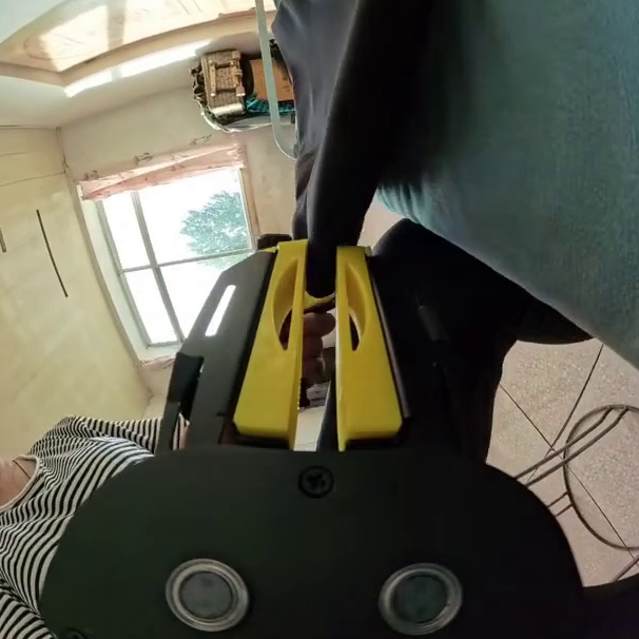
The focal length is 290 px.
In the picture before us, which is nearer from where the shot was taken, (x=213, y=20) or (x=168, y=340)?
(x=213, y=20)

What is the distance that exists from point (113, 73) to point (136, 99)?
1.051m

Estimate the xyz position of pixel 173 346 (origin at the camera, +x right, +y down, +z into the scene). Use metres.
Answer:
(-2.685, 0.582, 5.148)

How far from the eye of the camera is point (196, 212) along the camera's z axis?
12.506ft

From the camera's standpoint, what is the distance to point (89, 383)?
3652 millimetres

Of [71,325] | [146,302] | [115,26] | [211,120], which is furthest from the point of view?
[146,302]

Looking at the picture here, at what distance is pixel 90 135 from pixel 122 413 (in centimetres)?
442.0

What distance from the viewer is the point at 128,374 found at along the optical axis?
473.6cm

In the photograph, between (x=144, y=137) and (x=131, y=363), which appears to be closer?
(x=144, y=137)

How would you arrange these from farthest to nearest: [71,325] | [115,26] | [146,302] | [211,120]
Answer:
[146,302] > [71,325] > [211,120] > [115,26]

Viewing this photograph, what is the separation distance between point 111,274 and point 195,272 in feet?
4.990

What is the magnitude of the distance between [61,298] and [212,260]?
235.2cm

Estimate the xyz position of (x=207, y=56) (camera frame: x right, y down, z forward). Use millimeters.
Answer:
(-1087, -2389, 1906)

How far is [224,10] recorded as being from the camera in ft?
4.451

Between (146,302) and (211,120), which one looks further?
(146,302)

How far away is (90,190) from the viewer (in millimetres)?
3233

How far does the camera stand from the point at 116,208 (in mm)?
3650

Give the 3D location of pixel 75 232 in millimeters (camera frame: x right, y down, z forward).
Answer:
(-3734, -1113, 3451)

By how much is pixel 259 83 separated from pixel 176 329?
4.228m

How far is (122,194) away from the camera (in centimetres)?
352.6

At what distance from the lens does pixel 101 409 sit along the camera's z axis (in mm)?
3865

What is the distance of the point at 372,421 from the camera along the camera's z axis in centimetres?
6.8

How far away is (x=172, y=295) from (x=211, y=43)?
12.653 ft
